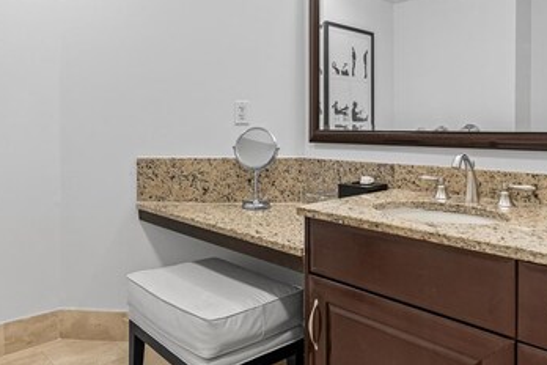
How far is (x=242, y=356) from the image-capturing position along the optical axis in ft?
5.40

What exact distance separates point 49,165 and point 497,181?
2000mm

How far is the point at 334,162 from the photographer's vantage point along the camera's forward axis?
85.1 inches

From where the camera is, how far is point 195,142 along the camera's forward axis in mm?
2314

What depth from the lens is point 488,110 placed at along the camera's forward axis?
5.54 ft

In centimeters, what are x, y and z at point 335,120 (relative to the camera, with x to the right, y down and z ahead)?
(28, -29, 214)

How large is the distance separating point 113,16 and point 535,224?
198 centimetres

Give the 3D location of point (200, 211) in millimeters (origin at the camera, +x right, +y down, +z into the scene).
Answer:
(-325, 119, 2096)

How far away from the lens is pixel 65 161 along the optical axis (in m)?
2.36

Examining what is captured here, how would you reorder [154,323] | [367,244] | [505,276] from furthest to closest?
[154,323] > [367,244] > [505,276]

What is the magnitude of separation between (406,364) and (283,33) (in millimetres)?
1520

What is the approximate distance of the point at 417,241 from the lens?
4.02 feet

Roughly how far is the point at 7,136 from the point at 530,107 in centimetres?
219

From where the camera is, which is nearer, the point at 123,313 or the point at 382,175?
the point at 382,175

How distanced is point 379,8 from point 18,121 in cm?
176

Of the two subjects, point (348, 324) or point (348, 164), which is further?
point (348, 164)

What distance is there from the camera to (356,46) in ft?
6.72

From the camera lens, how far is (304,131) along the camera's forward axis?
227 centimetres

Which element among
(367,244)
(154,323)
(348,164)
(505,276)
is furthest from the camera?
(348,164)

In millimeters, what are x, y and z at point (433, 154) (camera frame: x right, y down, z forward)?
(607, -115, 1865)

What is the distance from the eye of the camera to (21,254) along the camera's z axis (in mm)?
2305

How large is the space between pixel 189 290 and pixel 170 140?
2.76ft

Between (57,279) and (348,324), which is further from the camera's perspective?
(57,279)
